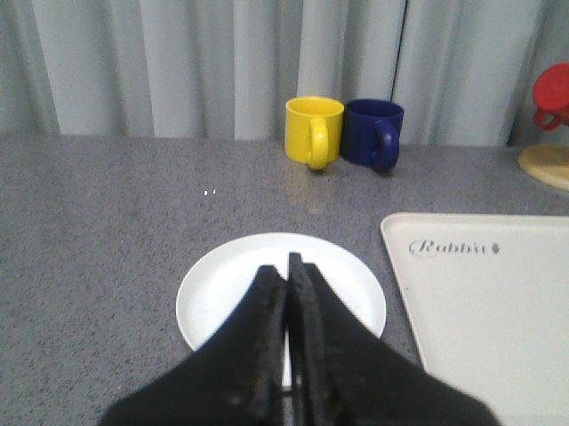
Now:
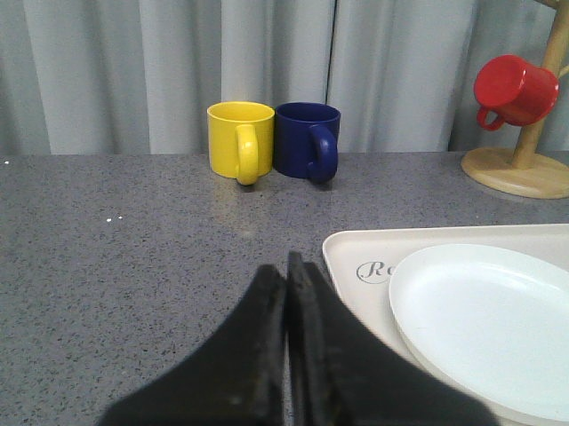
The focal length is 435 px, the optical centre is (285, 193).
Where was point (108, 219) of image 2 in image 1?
[205, 193]
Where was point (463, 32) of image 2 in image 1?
[527, 36]
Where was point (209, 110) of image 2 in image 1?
[287, 104]
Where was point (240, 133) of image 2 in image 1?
[313, 126]
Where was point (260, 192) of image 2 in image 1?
[328, 176]
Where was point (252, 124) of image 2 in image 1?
[324, 118]
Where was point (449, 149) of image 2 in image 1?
[508, 144]
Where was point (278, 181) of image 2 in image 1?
[344, 167]
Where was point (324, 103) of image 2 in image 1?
[390, 99]
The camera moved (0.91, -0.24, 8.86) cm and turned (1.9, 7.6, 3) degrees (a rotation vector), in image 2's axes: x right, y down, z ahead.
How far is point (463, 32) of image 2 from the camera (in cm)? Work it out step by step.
In image 1: (527, 36)
Lens distortion: small
Without the rotation = (527, 36) rotated by (-1.9, -7.6, -3) degrees = (447, 51)
Shift in y = 51 - 32 = 19 px
Pixels from centre = 51 - 193 = -142 px
Depth = (focal length × move down - pixels from centre × move ahead) / shift = (435 × (-0.24) - (-142) × 8.86) / 19 = (-104.4 - (-1258.12)) / 19 = 1153.72 / 19 = 60.7 cm
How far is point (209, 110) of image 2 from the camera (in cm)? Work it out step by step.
In image 1: (287, 104)
Lens distortion: small
Without the rotation = (287, 104) rotated by (-1.9, -7.6, -3) degrees = (225, 120)
Shift in x = 225 - 209 = 16 px
Pixels from centre = 225 - 285 = -60 px
Depth = (focal length × move right - pixels from centre × move ahead) / shift = (435 × 0.91 - (-60) × 8.86) / 16 = (395.85 - (-531.6)) / 16 = 927.45 / 16 = 58.0 cm
